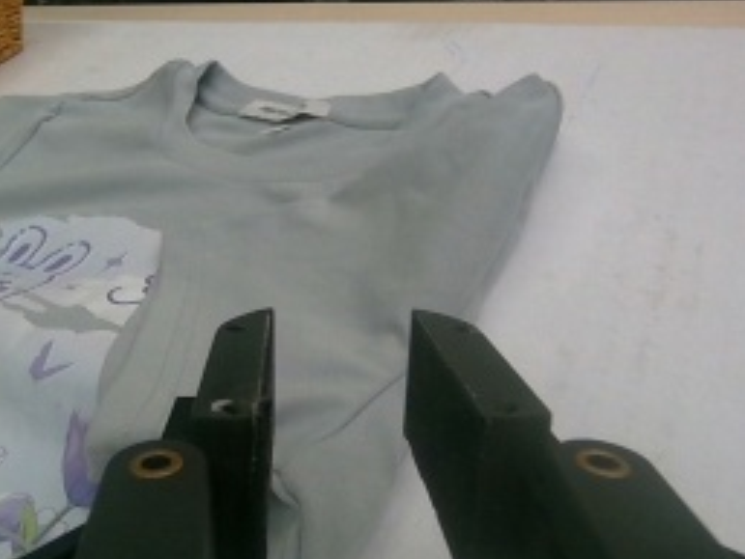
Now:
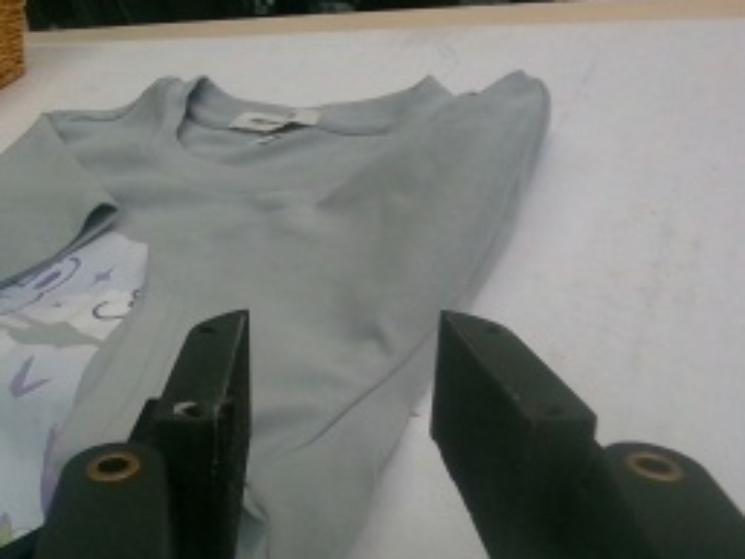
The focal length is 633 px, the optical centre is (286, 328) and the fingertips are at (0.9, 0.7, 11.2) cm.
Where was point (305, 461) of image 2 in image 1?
[332, 451]
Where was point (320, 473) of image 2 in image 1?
[346, 462]
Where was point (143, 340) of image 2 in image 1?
[162, 327]
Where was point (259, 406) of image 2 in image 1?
[283, 396]
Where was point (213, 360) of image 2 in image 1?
[244, 358]
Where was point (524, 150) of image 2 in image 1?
[538, 153]
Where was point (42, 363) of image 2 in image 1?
[61, 347]
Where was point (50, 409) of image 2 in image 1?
[71, 394]
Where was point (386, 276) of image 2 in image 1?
[403, 271]
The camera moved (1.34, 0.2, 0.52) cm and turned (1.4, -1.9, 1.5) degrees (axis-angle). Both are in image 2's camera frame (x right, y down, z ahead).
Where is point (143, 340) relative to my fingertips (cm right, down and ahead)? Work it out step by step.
Same point in image 1: (162, 327)
Lens distortion: small
Corrected for the turn = (162, 327) rotated by (-1.4, 1.9, -1.5) degrees = (184, 345)
Shift in x = 184 - 143 = 41 px
Pixels from centre = 184 - 286 = -102 px
Depth = (focal length · move right - pixels from centre · move ahead) / shift = (633 · 1.34 - (-102) · 0.52) / 41 = (848.22 - (-53.04)) / 41 = 901.26 / 41 = 22.0 cm
Right of the camera = (x - centre x) · depth / focal length = (143 - 286) · 22.0 / 633 = -5.0 cm
Down from the camera = (y - centre y) · depth / focal length = (340 - 328) · 22.0 / 633 = 0.4 cm
From the fingertips = (right, down, depth) - fingertips = (-5.0, 0.4, 22.0) - (0.9, 0.7, 11.2) = (-5.9, -0.3, 10.8) cm
Between the fingers? no
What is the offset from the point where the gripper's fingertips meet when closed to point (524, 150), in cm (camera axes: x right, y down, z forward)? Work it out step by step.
Same point in image 1: (538, 153)
Lens distortion: small
Corrected for the turn = (538, 153) rotated by (-1.4, 1.9, -1.5) degrees = (556, 160)
Shift in x = 556 - 524 = 32 px
Pixels from centre = 556 - 286 = 270 px
Depth = (focal length · move right - pixels from centre · move ahead) / shift = (633 · 1.34 - 270 · 0.52) / 32 = (848.22 - 140.4) / 32 = 707.82 / 32 = 22.1 cm
Right of the camera = (x - centre x) · depth / focal length = (524 - 286) · 22.1 / 633 = 8.3 cm
Down from the camera = (y - centre y) · depth / focal length = (150 - 328) · 22.1 / 633 = -6.2 cm
From the fingertips = (right, down, depth) - fingertips = (8.3, -6.2, 22.1) - (0.9, 0.7, 11.2) = (7.4, -6.9, 10.9) cm
Between the fingers? no
